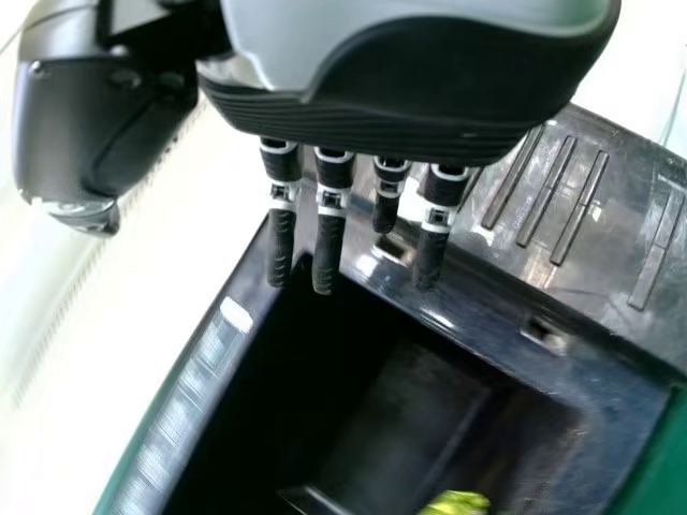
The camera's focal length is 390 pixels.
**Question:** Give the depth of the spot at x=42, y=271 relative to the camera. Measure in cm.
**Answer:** 84.9 centimeters

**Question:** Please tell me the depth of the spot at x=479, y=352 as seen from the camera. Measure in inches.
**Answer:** 7.6 inches

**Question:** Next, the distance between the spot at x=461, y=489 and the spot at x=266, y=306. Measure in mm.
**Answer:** 333 millimeters

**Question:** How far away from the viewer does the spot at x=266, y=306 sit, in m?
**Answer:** 0.234 meters

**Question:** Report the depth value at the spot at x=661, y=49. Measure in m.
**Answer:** 0.492 meters

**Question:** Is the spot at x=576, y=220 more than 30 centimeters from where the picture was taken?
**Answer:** no

